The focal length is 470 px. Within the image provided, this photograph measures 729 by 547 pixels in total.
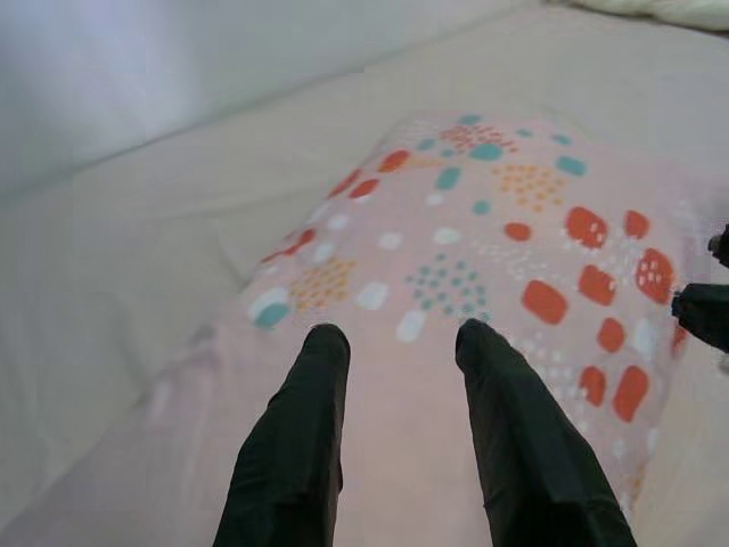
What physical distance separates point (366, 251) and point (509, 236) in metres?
0.11

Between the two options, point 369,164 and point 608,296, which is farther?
point 369,164

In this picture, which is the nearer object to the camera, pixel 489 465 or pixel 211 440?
pixel 489 465

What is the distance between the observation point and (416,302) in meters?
0.31

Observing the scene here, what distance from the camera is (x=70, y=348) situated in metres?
0.52

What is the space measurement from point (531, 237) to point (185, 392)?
10.38 inches

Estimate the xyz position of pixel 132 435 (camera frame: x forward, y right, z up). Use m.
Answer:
(0.307, -0.157, -0.108)

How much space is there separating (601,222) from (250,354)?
0.28 metres

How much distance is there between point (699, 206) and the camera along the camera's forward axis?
389mm

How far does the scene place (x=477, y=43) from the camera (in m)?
0.89

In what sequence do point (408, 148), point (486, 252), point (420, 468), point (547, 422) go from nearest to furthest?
point (547, 422) < point (420, 468) < point (486, 252) < point (408, 148)

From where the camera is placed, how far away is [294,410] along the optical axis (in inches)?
2.86

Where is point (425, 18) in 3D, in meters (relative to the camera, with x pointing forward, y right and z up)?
(0.901, 0.113, 0.503)

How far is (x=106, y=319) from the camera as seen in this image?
54.5 cm

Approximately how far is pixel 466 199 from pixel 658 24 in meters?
0.80

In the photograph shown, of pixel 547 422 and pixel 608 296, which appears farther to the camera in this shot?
pixel 608 296

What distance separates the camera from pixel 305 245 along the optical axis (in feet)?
1.27

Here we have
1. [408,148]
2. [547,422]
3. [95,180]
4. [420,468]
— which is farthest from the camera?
[95,180]

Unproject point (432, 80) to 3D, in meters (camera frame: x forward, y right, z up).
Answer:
(0.823, 0.115, 0.347)

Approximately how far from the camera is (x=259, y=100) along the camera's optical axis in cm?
85.6

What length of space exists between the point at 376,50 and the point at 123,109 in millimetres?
473

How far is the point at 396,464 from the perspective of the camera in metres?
0.25

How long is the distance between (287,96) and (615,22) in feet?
2.13
